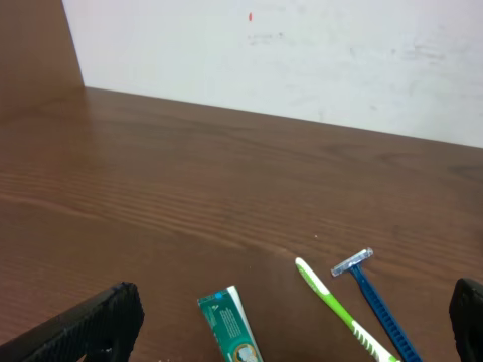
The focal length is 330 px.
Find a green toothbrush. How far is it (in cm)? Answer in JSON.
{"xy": [373, 347], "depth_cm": 24.5}
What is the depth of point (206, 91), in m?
0.626
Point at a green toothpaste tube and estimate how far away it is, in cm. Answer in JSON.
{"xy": [221, 307], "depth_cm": 26.4}
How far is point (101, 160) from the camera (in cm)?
44.9
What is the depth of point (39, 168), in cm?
42.1
